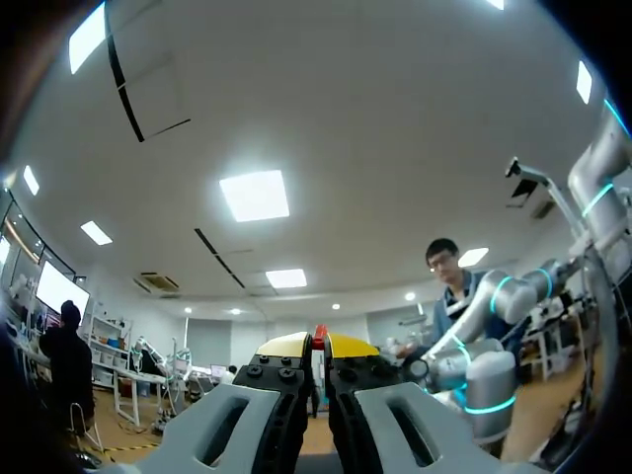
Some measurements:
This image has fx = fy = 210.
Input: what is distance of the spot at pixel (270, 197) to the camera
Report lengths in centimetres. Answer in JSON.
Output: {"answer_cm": 192.3}
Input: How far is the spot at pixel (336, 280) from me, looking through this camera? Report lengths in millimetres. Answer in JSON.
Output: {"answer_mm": 3670}
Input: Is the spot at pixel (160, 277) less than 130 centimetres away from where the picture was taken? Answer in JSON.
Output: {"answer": false}
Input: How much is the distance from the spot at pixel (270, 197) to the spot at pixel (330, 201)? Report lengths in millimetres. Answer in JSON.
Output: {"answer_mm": 609}
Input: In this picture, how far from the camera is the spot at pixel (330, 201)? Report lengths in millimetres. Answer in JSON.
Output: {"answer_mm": 2106}
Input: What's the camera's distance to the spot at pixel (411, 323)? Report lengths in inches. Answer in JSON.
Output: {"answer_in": 97.9}
